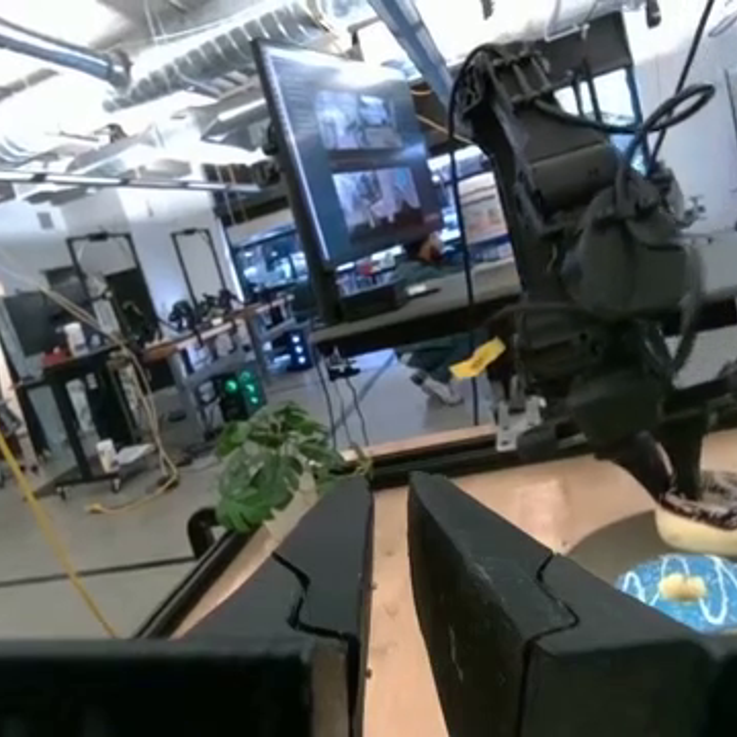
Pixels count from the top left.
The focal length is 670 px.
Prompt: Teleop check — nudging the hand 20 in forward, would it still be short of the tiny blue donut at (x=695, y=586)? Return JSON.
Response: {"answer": false}

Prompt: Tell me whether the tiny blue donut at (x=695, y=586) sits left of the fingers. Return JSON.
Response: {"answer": false}

